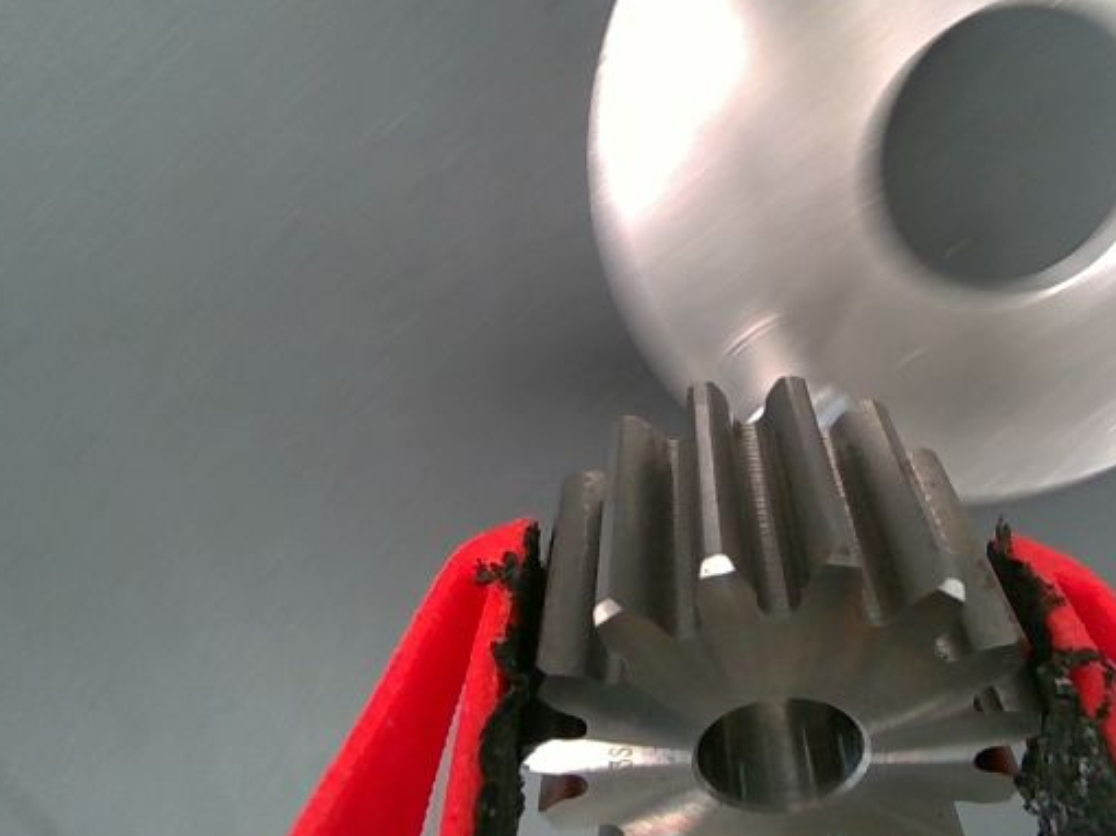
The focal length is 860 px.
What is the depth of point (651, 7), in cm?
13.1
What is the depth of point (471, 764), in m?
0.068
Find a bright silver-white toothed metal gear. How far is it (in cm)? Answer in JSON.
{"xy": [784, 644], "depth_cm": 7.4}
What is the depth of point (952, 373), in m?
0.163
